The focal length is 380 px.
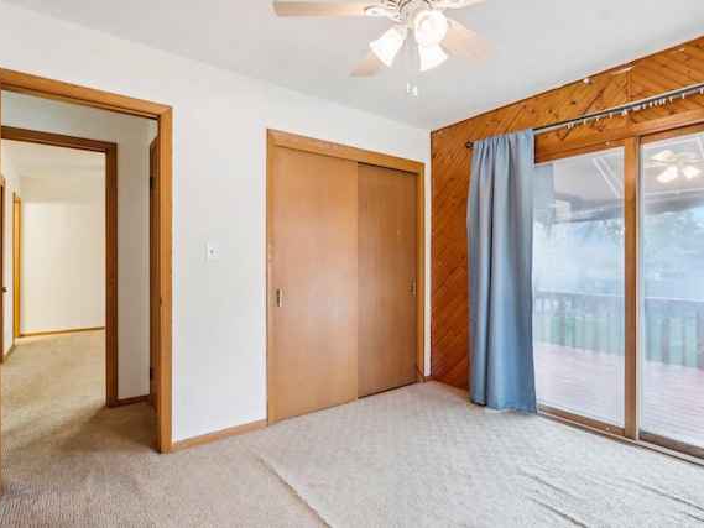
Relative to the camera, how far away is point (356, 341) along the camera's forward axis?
3.30 m

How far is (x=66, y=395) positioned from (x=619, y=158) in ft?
15.5

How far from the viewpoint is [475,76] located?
8.65ft

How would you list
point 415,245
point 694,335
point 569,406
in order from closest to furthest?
point 694,335 → point 569,406 → point 415,245

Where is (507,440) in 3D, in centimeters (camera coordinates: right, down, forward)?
(102, 116, 251)

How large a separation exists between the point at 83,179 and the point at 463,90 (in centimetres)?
602

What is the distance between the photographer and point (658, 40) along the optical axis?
223 centimetres

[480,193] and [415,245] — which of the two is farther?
[415,245]

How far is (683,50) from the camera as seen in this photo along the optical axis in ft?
7.43

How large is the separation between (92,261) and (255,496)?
5.95 m

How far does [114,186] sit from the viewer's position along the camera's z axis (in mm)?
3133

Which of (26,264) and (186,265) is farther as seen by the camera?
(26,264)

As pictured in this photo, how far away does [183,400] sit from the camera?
2.39 meters

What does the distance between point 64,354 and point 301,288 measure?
371 centimetres

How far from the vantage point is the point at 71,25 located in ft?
6.70

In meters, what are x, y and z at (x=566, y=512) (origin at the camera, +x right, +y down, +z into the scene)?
(1.00, 1.16, 1.79)

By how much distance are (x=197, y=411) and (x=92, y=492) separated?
25.9 inches

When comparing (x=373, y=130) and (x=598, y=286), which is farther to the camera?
(x=373, y=130)

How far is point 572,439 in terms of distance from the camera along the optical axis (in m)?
2.54

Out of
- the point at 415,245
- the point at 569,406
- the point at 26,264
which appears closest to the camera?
the point at 569,406

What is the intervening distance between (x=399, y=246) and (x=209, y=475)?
237 cm

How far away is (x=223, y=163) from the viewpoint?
2.54m

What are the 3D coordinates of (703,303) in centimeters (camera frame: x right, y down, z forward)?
(209, 24, 230)
